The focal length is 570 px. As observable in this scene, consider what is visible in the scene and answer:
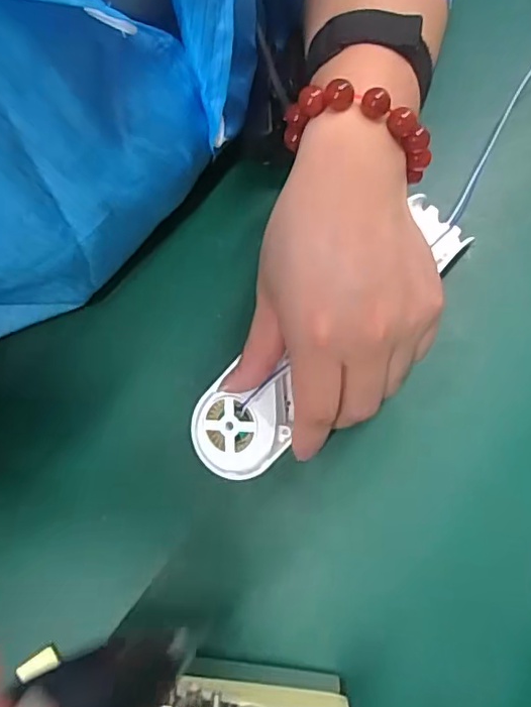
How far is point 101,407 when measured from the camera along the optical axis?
1.144 feet

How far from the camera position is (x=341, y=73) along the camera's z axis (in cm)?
27.7

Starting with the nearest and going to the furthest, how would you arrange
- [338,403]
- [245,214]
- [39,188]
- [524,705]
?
[39,188] < [338,403] < [524,705] < [245,214]

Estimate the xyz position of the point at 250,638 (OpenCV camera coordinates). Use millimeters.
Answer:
(-7, 144, 308)

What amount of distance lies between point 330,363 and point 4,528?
0.21 meters

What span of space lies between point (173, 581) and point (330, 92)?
26.4 centimetres

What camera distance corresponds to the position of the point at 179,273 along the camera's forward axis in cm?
36.0

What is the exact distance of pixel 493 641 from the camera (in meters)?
0.30

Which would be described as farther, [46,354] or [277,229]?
[46,354]

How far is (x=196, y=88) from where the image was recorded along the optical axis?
0.907 feet

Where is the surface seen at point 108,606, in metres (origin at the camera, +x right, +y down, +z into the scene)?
(-0.082, 0.132, 0.321)

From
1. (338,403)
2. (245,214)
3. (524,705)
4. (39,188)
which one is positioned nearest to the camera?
(39,188)

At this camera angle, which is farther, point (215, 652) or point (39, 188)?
point (215, 652)

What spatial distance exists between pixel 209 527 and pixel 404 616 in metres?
0.11

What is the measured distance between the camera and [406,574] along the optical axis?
0.32m

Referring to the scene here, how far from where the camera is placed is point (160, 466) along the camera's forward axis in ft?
1.10

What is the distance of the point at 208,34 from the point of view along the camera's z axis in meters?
0.24

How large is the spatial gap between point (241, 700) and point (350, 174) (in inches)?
9.15

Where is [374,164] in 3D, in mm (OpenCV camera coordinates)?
(51, -89, 258)

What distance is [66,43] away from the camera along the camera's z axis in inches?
8.43

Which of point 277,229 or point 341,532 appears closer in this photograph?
point 277,229

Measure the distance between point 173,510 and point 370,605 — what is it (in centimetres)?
11.8

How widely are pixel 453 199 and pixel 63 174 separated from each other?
9.07 inches
